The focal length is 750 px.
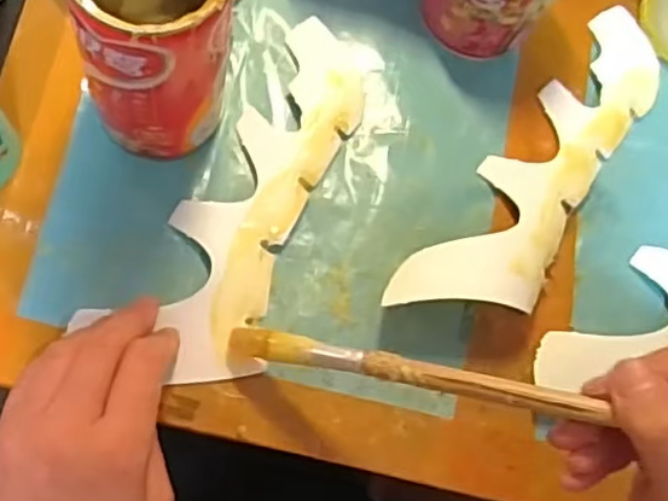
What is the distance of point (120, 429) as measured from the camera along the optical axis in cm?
29.0

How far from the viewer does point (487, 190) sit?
408mm

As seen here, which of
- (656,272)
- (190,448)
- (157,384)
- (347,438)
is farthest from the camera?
(190,448)

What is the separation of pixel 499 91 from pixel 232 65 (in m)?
0.149

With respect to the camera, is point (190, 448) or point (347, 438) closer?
point (347, 438)

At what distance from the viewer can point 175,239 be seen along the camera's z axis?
36.9 cm

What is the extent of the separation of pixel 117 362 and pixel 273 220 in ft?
0.363

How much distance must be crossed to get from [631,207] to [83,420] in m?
0.308

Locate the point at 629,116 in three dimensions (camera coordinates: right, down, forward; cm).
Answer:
(16.4, -7.4, 43.4)

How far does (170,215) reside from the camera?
0.370 m

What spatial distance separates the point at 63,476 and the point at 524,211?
259mm

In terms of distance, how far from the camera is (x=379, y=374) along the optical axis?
0.313 metres

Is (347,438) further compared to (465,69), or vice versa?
(465,69)

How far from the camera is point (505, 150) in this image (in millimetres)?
417

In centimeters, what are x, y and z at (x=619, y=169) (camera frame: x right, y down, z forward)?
(15.8, -4.4, 43.0)

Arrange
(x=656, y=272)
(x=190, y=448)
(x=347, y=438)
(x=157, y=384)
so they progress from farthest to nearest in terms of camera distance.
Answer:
(x=190, y=448), (x=656, y=272), (x=347, y=438), (x=157, y=384)

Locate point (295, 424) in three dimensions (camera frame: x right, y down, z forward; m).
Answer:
(-0.019, 0.085, 0.357)

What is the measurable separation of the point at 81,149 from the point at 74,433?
0.154m

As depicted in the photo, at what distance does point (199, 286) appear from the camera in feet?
1.198

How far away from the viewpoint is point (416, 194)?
1.312 ft

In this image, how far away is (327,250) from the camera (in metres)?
0.382

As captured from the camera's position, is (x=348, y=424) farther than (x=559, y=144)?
No

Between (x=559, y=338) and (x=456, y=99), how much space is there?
0.464ft
